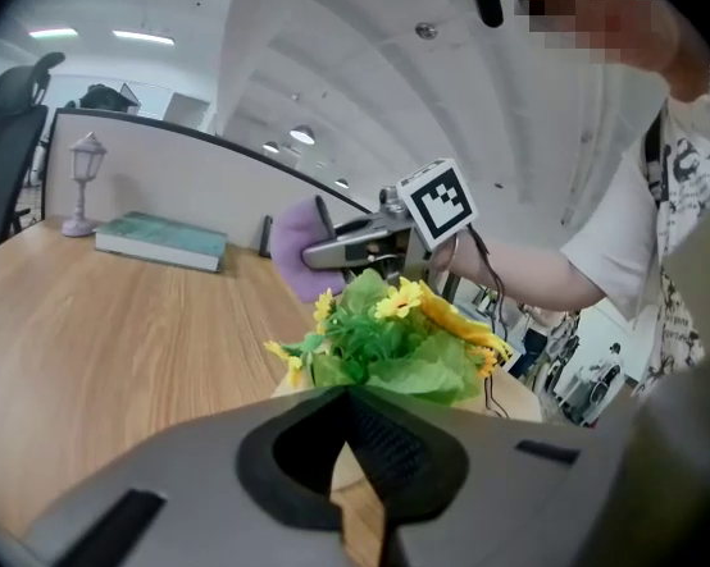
The plant at <392, 339> sits 12.6 centimeters from the camera.
For the spot at pixel <345, 256> versus the spot at pixel <450, 218>, closer to the camera is the spot at pixel <450, 218>.
The photo places the spot at pixel <397, 424> at a depth of 6.5 centimeters.
Between the spot at pixel <345, 323> and the spot at pixel <433, 239>, the one that lies farther from the camera is the spot at pixel <433, 239>.
